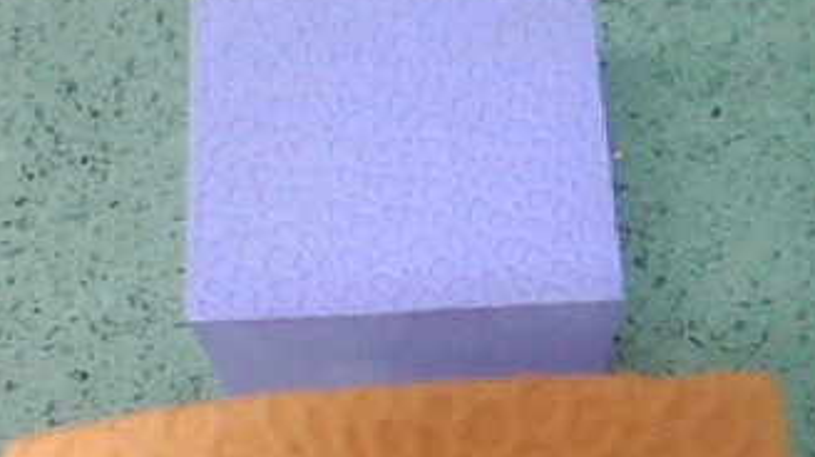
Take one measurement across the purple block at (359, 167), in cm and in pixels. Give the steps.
True size ~ 6.0 cm
Opposite edges: (190, 177), (609, 153)
Size in the image = sqrt((609 - 190)**2 + (177 - 153)**2) = 420 px
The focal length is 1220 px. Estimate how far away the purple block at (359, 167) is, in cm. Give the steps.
Depth = focal length * true size / size in the image = 1220 * 6.0 / 420 = 17.4 cm
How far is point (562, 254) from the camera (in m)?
0.167
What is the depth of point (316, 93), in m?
0.178
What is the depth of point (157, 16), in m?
0.255
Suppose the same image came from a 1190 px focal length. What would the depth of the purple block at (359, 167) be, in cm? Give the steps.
Depth = focal length * true size / size in the image = 1190 * 6.0 / 420 = 17.0 cm
